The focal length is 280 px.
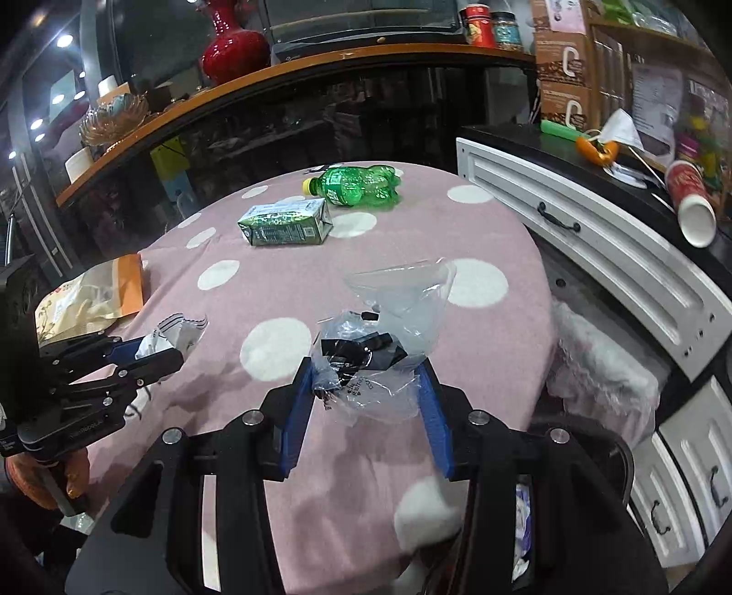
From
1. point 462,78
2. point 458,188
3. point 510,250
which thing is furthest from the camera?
point 462,78

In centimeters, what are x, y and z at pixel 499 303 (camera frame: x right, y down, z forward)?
(11.3, 0.6, 22.4)

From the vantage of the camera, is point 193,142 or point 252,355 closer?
point 252,355

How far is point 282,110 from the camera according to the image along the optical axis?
5.225 feet

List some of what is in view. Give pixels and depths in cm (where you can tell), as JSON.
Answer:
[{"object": "white cabinet", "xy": [594, 238], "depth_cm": 36.7}, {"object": "orange-and-cream flat paper pouch", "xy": [91, 293]}, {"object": "crumpled clear plastic bag", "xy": [388, 330]}, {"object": "red-and-white paper cup", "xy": [691, 206]}, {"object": "white face mask", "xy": [618, 131]}, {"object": "glossy red vase", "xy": [234, 46]}]

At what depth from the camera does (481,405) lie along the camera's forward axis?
163 millimetres

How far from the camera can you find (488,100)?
0.955 meters

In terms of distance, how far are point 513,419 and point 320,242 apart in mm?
288

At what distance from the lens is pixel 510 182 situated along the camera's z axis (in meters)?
0.545

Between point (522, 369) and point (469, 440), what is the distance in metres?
0.135

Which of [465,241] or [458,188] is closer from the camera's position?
[465,241]

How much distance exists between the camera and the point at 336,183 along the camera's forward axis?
0.383m

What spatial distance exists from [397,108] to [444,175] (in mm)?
1033

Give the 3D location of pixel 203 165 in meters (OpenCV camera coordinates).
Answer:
(-0.917, -0.728, 1.256)

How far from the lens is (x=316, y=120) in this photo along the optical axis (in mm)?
1673

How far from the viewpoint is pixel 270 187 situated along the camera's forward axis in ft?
1.995

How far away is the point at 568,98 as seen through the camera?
0.461 metres

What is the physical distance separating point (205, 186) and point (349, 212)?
1.281m
